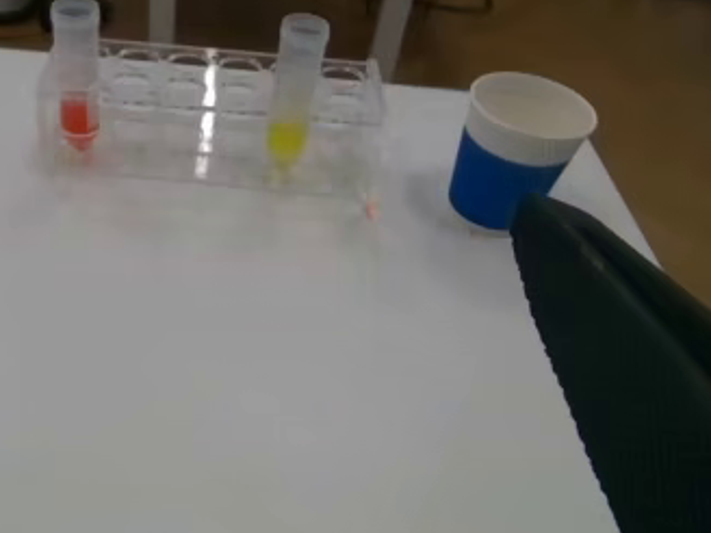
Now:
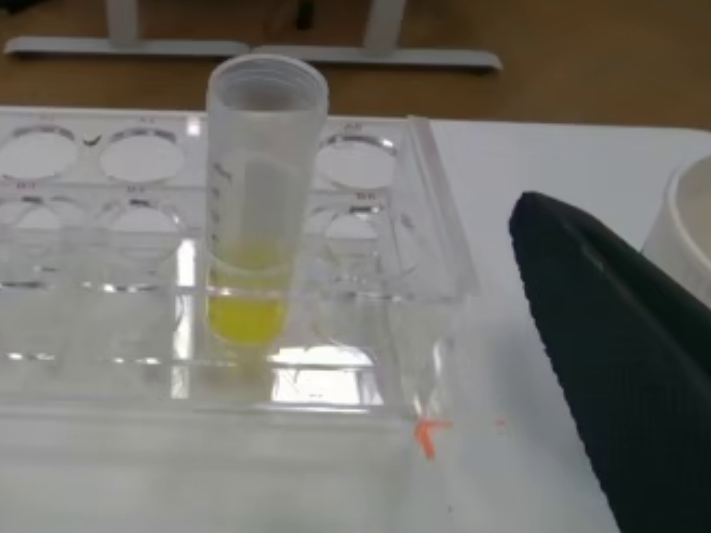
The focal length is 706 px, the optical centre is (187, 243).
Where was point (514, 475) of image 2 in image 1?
[408, 227]
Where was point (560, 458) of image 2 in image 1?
[431, 222]
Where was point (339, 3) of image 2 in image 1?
[343, 46]
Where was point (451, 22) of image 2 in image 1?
[440, 69]
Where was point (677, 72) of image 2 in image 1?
[629, 122]
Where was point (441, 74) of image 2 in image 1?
hidden
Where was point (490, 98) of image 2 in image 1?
hidden
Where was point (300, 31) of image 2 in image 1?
hidden
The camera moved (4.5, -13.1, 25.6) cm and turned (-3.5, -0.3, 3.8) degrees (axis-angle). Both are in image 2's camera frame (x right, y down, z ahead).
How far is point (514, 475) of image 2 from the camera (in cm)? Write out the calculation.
Same point in image 1: (408, 227)
Lens distortion: small
Corrected for the turn = (408, 227) rotated by (3.5, 0.3, -3.8) degrees = (410, 169)
Parallax in y = 169 - 475 = -306 px
Pixels from centre = 169 - 243 = -74 px
Depth = (focal length * move down - pixels from centre * move ahead) / parallax = (706 * (-13.1) - (-74) * 25.6) / (-306) = (-9248.6 - (-1894.4)) / (-306) = -7354.2 / (-306) = 24.0 cm
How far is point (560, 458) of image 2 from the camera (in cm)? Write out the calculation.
Same point in image 1: (431, 222)
Lens distortion: small
Corrected for the turn = (431, 222) rotated by (3.5, 0.3, -3.8) degrees = (433, 162)
Parallax in y = 162 - 458 = -296 px
Pixels from centre = 162 - 243 = -81 px
Depth = (focal length * move down - pixels from centre * move ahead) / parallax = (706 * (-13.1) - (-81) * 25.6) / (-296) = (-9248.6 - (-2073.6)) / (-296) = -7175 / (-296) = 24.2 cm
